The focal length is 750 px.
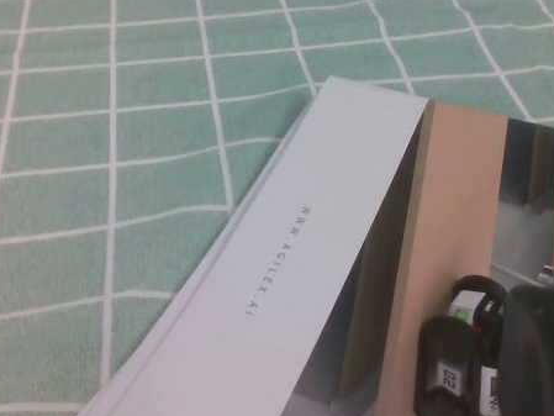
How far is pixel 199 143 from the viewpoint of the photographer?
1.115 feet

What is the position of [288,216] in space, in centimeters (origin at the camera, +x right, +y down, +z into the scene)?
(0.4, 0.3, 29.3)

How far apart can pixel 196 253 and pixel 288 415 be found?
7.8 centimetres

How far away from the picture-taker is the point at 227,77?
0.38m

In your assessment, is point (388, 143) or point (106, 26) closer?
point (388, 143)

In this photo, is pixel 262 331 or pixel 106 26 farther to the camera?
pixel 106 26

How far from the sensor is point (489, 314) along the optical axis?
24.0 cm

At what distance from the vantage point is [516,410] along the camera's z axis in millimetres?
107

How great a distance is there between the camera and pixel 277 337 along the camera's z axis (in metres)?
0.26

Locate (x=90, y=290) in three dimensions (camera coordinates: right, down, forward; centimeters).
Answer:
(-6.9, 3.0, 27.8)

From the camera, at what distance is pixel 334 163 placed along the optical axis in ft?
1.02

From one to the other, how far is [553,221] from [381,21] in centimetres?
17.3

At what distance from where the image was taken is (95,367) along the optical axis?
253mm

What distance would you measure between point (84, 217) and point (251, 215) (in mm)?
69

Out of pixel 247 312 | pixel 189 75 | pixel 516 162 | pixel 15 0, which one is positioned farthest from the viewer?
pixel 15 0

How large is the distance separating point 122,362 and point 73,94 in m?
0.16

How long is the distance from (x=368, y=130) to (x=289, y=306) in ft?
0.32

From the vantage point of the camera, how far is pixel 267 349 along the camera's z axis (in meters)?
0.25

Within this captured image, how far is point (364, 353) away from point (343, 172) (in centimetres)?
8.4

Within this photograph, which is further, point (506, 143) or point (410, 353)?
point (506, 143)

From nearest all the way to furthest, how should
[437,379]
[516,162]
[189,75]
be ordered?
[437,379] < [516,162] < [189,75]

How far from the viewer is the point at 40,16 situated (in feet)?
1.39

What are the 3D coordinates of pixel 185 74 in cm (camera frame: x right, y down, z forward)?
(-4.7, -6.8, 38.1)
